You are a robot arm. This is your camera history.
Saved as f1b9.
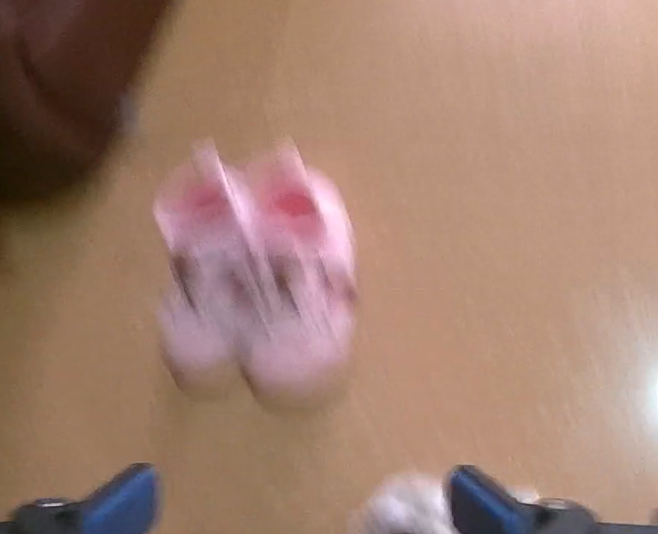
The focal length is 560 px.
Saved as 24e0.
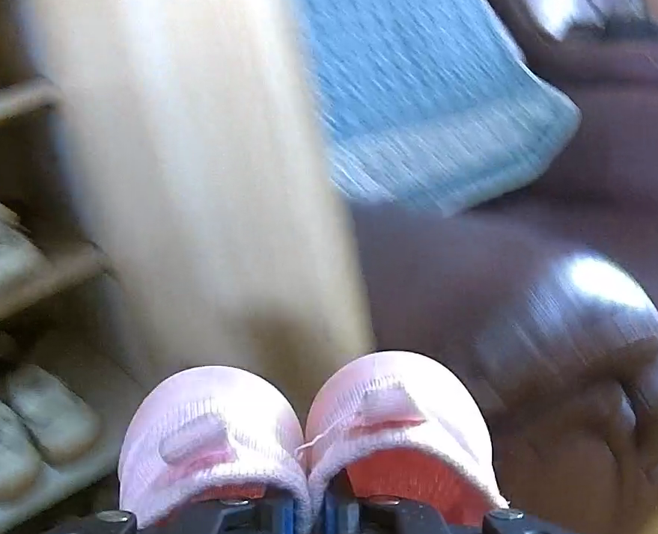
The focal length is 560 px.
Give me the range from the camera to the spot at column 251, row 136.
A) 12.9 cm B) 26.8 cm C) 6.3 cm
B) 26.8 cm
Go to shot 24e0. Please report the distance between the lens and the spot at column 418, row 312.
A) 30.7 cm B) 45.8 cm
A) 30.7 cm
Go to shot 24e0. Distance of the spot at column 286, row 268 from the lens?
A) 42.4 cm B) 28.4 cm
B) 28.4 cm
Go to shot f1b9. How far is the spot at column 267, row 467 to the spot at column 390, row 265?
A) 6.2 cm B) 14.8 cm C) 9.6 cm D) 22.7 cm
B) 14.8 cm
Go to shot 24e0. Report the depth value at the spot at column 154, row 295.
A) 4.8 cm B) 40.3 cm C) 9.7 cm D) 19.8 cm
B) 40.3 cm
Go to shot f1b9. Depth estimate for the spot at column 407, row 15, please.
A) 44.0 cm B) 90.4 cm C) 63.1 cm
A) 44.0 cm
